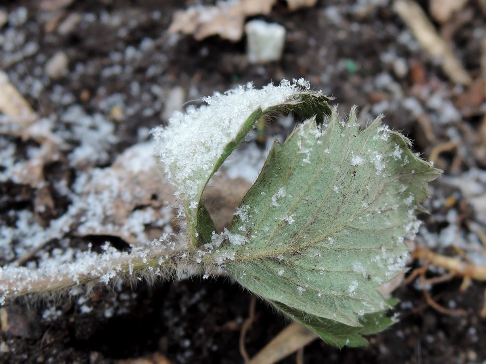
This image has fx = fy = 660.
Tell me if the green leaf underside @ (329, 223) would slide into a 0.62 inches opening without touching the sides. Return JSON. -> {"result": false}
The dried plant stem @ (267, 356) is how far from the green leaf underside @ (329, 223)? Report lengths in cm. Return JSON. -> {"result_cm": 2.4}
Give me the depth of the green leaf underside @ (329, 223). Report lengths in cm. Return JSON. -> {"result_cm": 8.0}
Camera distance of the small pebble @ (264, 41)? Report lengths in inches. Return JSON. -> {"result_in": 4.4}
